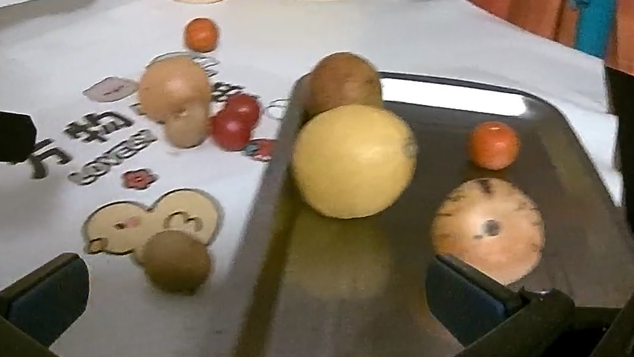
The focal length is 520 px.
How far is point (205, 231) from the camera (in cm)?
25.3
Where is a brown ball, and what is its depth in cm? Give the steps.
Position in the image: (178, 260)
Opposite edges: (151, 237), (200, 286)
Size in the image = √((200 − 151)² + (286 − 237)²) = 69 px
Actual size ≈ 2.9 cm
Distance = focal length × actual size / size in the image = 520 × 2.9 / 69 = 21.9 cm
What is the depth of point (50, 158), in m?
0.29
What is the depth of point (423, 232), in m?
0.26
